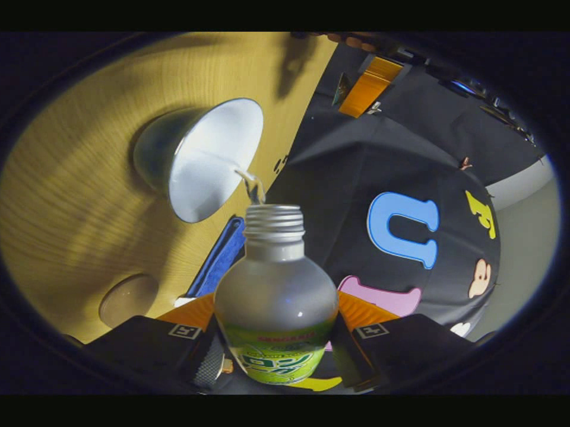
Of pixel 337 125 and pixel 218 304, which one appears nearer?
pixel 218 304

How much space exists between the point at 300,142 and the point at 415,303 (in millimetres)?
736

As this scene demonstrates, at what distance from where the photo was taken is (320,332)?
0.067 meters

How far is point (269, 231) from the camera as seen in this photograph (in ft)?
0.238

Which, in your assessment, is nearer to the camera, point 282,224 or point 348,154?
point 282,224

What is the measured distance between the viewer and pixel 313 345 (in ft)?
0.220

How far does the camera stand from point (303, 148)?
0.614 meters

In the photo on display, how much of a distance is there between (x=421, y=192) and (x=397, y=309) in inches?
16.96

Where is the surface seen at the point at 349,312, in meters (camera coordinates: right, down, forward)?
(0.034, 0.058, 0.081)

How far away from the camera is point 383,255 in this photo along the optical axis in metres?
0.532

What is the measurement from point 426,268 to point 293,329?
2.160 ft

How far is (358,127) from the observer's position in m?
0.554

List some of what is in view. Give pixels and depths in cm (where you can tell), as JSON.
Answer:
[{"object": "bottle", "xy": [276, 302], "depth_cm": 6.2}, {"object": "blue towel", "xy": [219, 258]}, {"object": "teacup", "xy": [211, 159]}, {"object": "round coaster", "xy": [128, 292], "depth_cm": 9.7}]

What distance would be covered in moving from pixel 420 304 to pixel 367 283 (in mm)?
224

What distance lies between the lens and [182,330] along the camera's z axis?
5.6 cm

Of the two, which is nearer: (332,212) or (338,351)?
(338,351)

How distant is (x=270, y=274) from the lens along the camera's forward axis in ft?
0.225

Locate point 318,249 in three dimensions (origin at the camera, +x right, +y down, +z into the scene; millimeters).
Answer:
(112, 135, 611)
